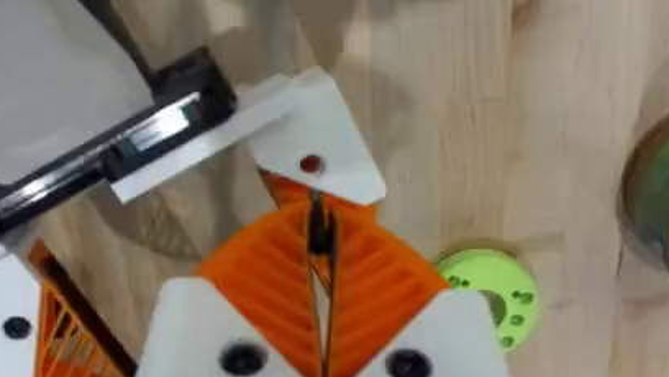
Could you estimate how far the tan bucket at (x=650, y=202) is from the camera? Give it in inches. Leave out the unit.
15.5
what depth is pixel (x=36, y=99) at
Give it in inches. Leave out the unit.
6.3
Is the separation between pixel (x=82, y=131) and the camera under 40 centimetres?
yes
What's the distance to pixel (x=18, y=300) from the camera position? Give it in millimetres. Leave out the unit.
223
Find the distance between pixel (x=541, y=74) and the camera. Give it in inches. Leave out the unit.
15.9
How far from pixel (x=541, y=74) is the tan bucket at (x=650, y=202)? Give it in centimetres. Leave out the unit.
10.8
